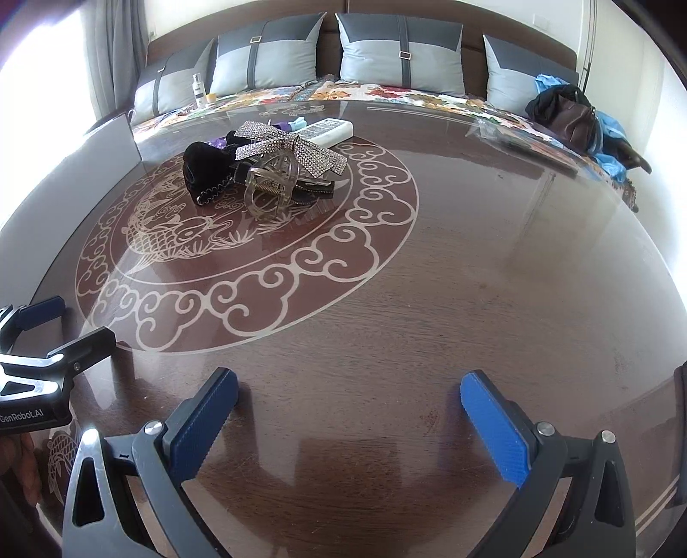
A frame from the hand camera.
<question>Can you measure the spot at pixel [291, 502] to the spot at pixel [343, 335] (m)? Answer in a sentence.</question>
<answer>I get 0.082 m.</answer>
<question>i need the depth for the spot at pixel [547, 459]
Use m. Answer in a sentence.</question>
<answer>I'd say 0.046 m.</answer>
<question>distance from camera to the spot at pixel [291, 502] (m)? Tell me briefly.</question>
<answer>0.081 m.</answer>
<question>Need depth of the spot at pixel [140, 228] from the camera. Use m. Answer in a sentence.</question>
<answer>The camera is 0.186 m from the spot at pixel [140, 228].</answer>
<question>What's the z-distance of the spot at pixel [232, 434] from the camera (m)? Tell me briefly.</question>
<answer>About 0.097 m.</answer>
<question>Which of the two, the spot at pixel [165, 233] or the spot at pixel [376, 411], is further from the camera? Answer in a sentence.</question>
<answer>The farther one is the spot at pixel [165, 233].</answer>
